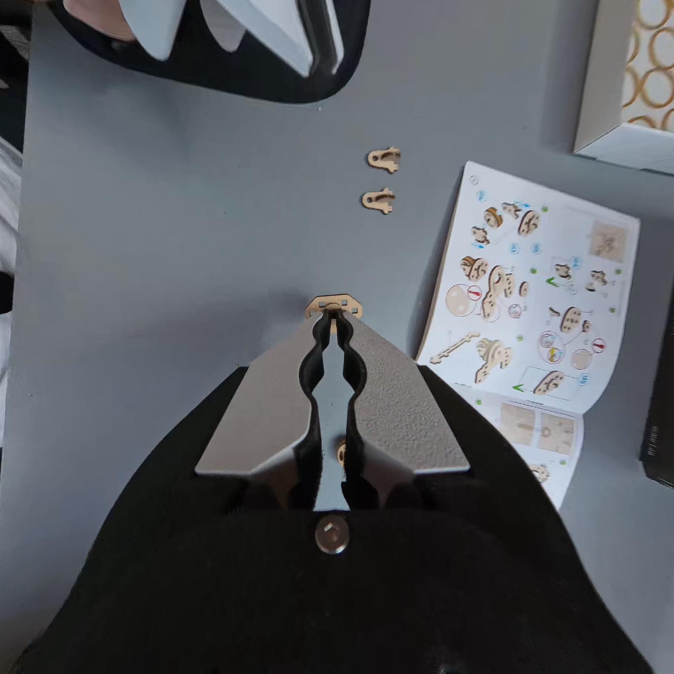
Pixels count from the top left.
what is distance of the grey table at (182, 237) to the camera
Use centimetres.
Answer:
Approximately 18.3 centimetres
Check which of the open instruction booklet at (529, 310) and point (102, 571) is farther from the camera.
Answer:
The open instruction booklet at (529, 310)
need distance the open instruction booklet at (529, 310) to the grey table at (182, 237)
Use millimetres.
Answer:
Approximately 239 millimetres
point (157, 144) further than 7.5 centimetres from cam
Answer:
Yep
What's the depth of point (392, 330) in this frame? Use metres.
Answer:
Approximately 0.201 metres
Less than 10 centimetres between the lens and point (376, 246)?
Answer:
Nope
